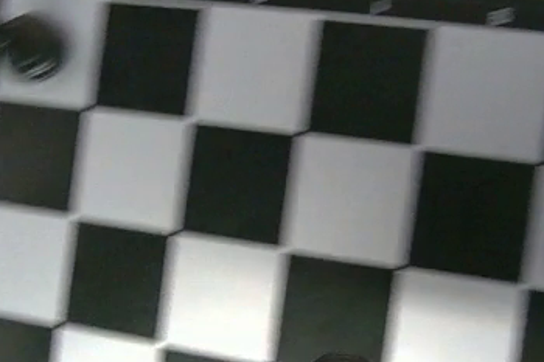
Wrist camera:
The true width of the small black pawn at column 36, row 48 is 1.5 cm.
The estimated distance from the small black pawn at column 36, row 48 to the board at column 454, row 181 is 11.9 cm.
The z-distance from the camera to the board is 15.7 cm.
